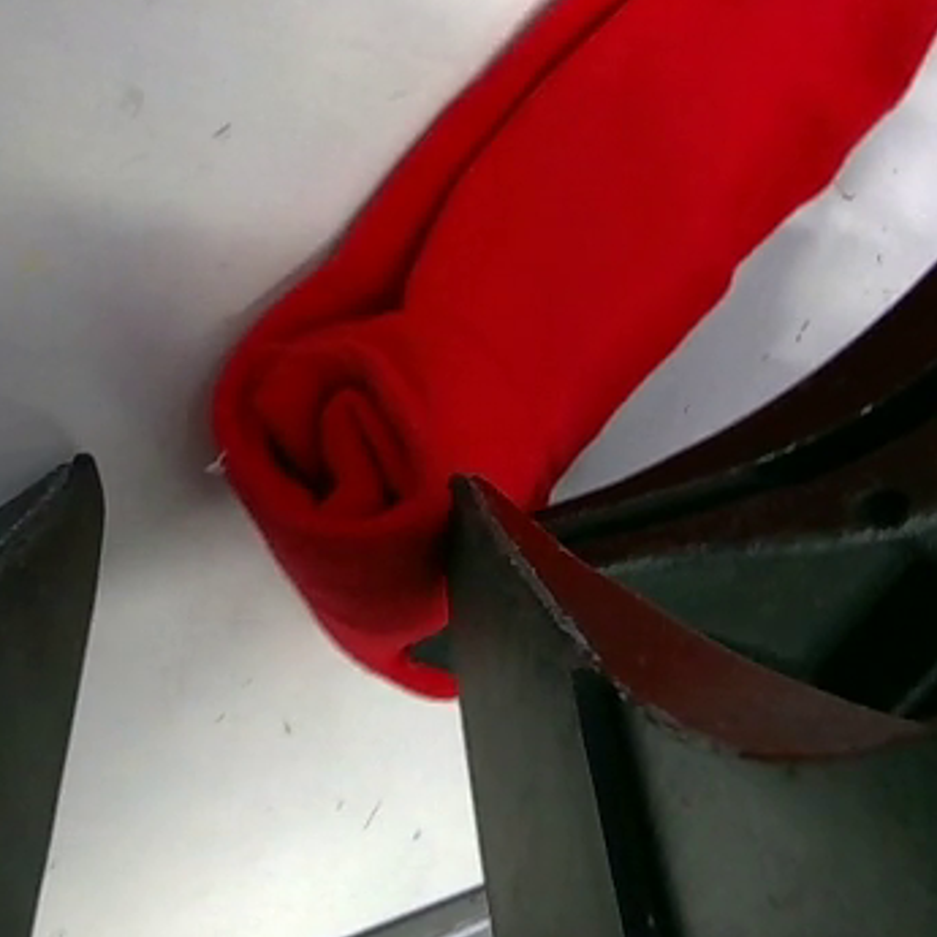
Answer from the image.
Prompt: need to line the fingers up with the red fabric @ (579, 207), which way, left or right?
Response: Right, as far as I can tell.

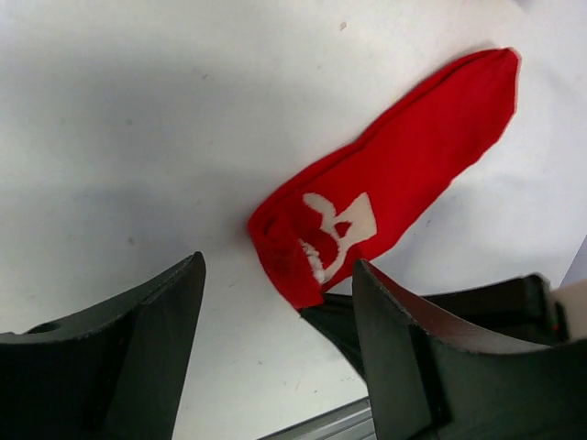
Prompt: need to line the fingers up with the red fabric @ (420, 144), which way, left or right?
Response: Right, as far as I can tell.

